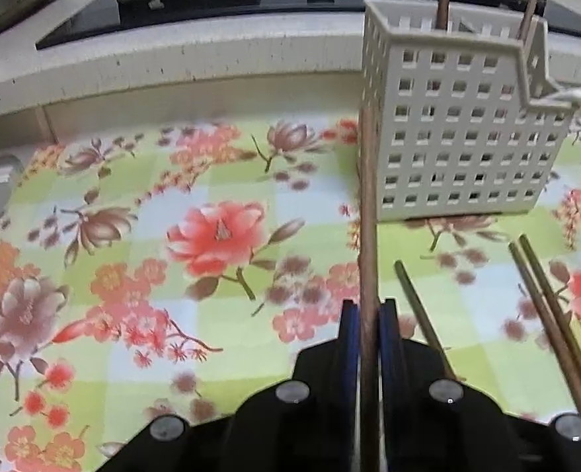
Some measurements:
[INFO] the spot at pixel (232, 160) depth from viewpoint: 36.4 cm
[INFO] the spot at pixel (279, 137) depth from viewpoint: 38.9 cm
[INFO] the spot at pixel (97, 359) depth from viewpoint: 22.9 cm
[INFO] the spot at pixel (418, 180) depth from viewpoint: 27.2 cm
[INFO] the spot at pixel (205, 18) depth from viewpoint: 38.6 cm
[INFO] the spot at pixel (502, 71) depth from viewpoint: 20.5 cm
